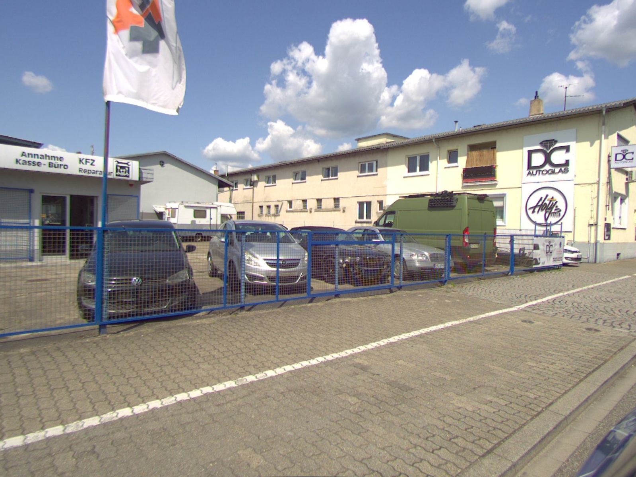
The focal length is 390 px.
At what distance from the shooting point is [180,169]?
3455cm

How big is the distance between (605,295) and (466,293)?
3308 millimetres

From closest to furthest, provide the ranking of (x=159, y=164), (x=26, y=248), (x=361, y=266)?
(x=361, y=266) < (x=26, y=248) < (x=159, y=164)

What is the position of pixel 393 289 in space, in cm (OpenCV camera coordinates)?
(166, 108, 875)

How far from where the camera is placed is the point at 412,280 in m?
10.5

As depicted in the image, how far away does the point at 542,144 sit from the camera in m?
21.3

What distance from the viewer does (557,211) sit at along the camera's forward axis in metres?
20.8

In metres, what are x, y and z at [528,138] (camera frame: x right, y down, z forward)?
(11.48, -5.27, 21.84)

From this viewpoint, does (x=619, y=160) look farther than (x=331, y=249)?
Yes

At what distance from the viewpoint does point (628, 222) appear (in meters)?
22.3

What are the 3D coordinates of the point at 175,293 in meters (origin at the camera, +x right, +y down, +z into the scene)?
(-1.95, 0.73, 5.34)

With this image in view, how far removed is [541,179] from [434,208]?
37.5 feet

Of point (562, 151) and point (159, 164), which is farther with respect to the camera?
point (159, 164)

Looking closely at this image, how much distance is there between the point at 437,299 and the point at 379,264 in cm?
131

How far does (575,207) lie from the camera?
797 inches

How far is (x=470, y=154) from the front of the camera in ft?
80.7

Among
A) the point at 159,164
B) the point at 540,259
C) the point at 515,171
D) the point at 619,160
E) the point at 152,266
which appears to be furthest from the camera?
the point at 159,164

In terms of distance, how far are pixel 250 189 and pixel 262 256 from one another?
3643 centimetres

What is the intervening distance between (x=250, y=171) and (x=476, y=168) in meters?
25.6

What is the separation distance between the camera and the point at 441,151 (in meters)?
25.8

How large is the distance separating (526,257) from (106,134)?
15.8 meters

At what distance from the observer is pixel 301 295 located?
772 cm

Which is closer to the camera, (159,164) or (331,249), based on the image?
(331,249)
